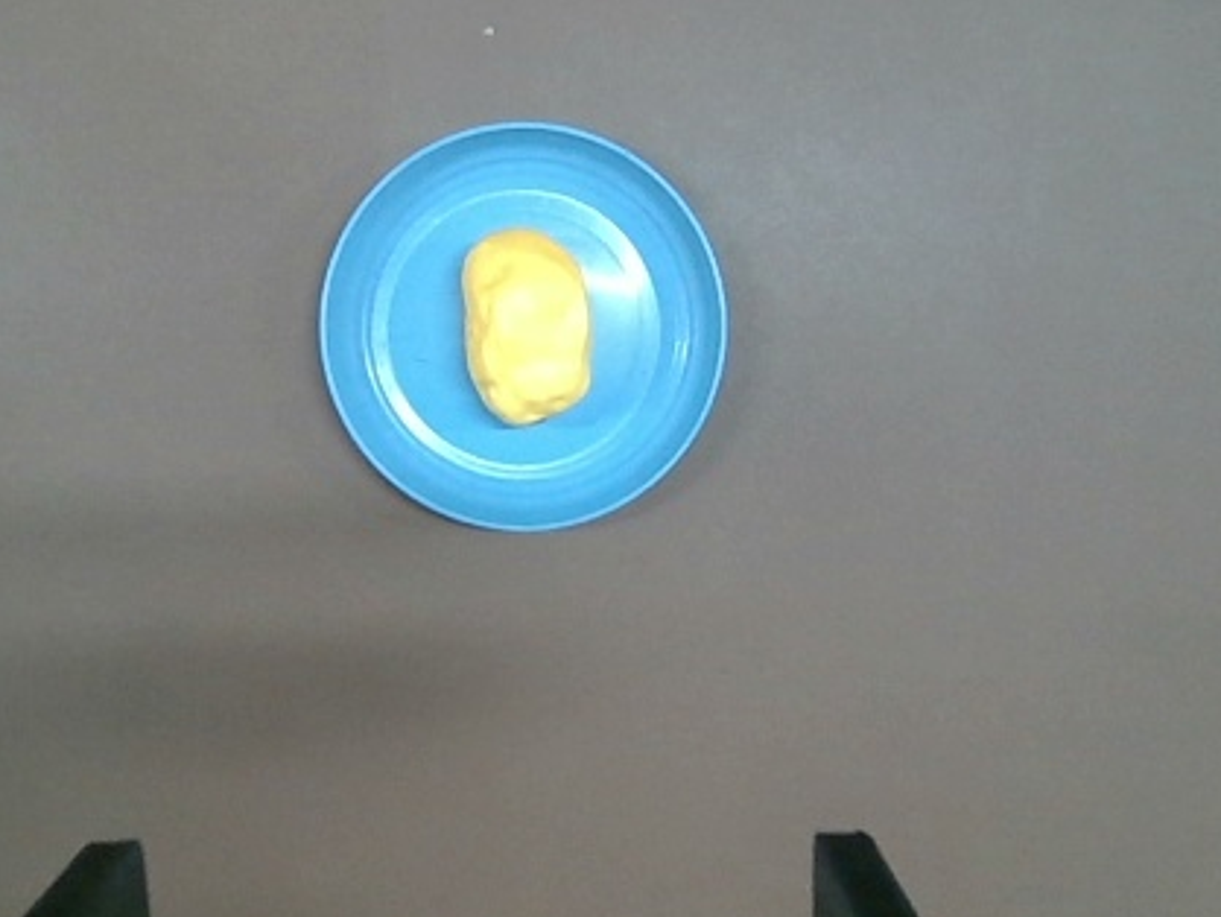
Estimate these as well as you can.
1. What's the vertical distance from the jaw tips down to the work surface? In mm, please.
416 mm.
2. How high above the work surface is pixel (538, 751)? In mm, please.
0 mm.
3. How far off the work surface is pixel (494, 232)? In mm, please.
17 mm.
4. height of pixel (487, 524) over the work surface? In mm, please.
20 mm.
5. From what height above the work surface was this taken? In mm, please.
573 mm.
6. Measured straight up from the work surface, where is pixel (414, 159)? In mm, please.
22 mm.
